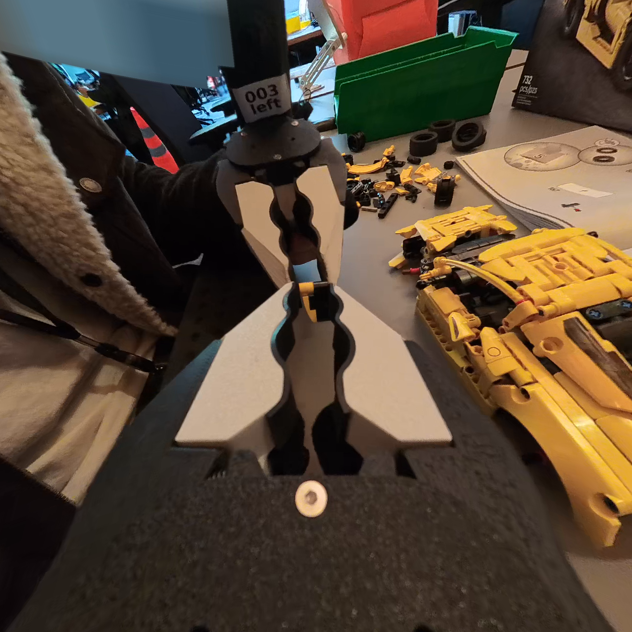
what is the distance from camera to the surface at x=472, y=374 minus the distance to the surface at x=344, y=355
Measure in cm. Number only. 8
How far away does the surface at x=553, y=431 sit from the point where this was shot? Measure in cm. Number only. 12
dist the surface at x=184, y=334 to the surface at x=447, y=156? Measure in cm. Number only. 46
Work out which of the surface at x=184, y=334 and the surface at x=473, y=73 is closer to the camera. surface at x=184, y=334
